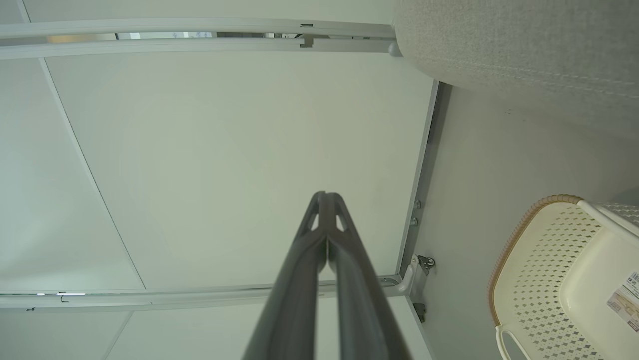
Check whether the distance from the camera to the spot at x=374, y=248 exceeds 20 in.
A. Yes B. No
A
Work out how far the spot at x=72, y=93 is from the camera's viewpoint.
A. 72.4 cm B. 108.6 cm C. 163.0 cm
A
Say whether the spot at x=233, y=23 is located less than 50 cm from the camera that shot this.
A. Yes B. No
B
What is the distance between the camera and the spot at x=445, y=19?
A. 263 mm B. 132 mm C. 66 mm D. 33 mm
A
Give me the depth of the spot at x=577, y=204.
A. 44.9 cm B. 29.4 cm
B
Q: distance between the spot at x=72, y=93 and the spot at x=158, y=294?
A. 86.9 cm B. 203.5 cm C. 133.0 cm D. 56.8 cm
A
